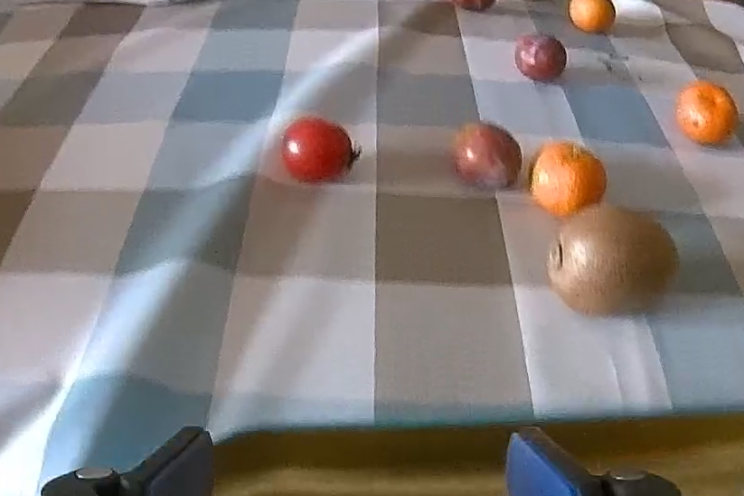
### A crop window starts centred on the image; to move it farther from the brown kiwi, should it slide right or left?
Left

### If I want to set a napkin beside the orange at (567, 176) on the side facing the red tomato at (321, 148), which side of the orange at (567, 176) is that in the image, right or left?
Left

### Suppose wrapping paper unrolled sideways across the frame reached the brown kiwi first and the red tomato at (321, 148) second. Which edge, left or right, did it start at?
Right

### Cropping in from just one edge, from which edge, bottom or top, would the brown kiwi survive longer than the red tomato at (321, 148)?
Top

